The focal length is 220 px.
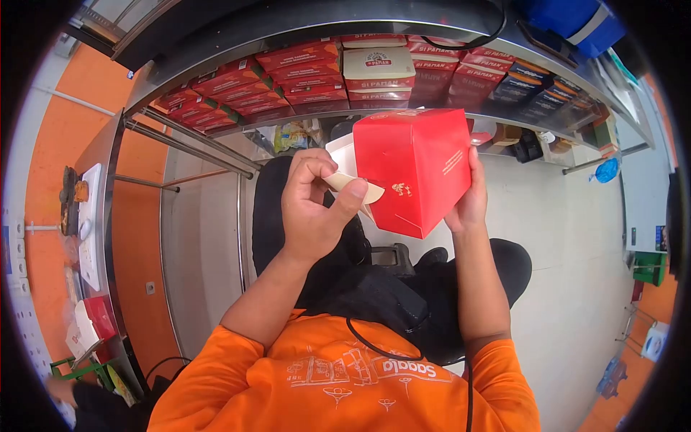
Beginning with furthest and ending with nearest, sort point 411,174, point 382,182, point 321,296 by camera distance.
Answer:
point 321,296
point 382,182
point 411,174

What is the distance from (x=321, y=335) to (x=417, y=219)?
9.05 inches

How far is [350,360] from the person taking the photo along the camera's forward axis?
0.837 feet

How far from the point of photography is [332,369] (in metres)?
0.23

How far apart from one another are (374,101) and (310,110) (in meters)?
0.20

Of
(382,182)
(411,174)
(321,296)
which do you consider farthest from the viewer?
(321,296)

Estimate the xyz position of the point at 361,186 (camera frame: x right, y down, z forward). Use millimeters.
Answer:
(15, -35, 207)

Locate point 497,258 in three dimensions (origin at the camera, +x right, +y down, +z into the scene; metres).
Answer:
(0.352, 0.081, 0.423)

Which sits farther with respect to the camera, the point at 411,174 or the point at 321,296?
the point at 321,296

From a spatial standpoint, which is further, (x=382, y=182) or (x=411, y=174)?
(x=382, y=182)

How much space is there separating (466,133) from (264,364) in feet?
1.30

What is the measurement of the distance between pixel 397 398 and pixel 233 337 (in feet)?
0.78

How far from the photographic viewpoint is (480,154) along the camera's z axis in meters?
0.93

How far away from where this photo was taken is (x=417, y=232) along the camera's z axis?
0.20 metres

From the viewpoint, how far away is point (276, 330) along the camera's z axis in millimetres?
326

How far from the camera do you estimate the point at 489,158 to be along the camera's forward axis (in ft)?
3.08

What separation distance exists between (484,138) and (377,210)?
2.826 feet

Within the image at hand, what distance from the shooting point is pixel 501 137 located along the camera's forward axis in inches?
31.85

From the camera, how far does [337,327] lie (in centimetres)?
32.0

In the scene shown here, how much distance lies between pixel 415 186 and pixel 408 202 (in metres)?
0.02

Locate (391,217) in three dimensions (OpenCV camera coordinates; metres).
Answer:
(0.047, -0.006, 0.221)

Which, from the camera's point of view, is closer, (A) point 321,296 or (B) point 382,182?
(B) point 382,182

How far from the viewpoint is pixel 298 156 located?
24.3cm
